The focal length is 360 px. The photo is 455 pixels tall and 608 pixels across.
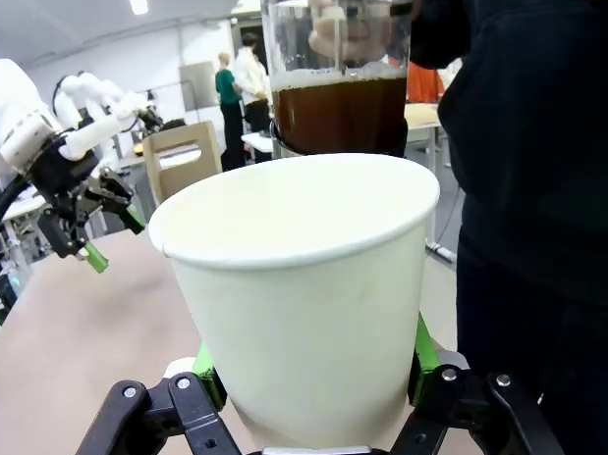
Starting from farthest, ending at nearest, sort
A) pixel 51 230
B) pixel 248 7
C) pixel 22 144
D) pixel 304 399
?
pixel 248 7 → pixel 51 230 → pixel 22 144 → pixel 304 399

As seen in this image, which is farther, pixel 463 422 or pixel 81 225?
pixel 81 225

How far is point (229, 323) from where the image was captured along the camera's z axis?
7.9cm

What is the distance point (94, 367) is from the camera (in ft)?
1.169

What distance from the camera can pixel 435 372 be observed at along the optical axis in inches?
3.89

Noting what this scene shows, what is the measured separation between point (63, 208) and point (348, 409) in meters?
0.408

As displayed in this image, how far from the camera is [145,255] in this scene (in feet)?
2.097

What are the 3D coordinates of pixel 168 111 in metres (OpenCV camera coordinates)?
(-2.266, -1.959, 5.519)

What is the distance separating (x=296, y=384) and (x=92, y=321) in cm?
48.5

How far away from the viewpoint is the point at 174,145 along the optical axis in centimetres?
46.8

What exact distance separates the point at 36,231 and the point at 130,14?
12.758 ft

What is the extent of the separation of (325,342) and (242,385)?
31 millimetres

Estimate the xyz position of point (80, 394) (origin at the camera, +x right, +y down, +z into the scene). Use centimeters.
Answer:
(-24.9, 18.5, 31.3)

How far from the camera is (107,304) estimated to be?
0.488 metres

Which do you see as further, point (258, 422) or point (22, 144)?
point (22, 144)

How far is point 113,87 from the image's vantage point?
2.087m

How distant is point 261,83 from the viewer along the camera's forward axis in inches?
156.01

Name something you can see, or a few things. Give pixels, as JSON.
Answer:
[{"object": "drink", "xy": [341, 111]}]
